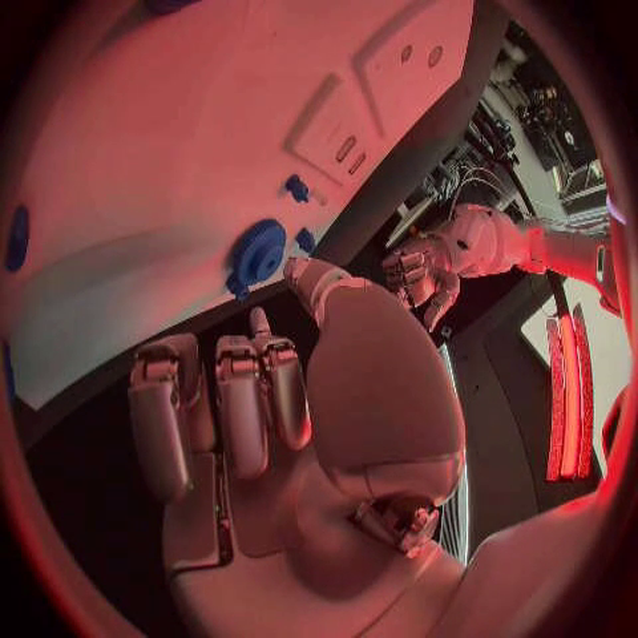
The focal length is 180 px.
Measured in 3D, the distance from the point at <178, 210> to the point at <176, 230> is 13 mm.
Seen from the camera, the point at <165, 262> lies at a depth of 98 mm.
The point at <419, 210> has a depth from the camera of 1231 mm.
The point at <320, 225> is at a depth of 247 mm.
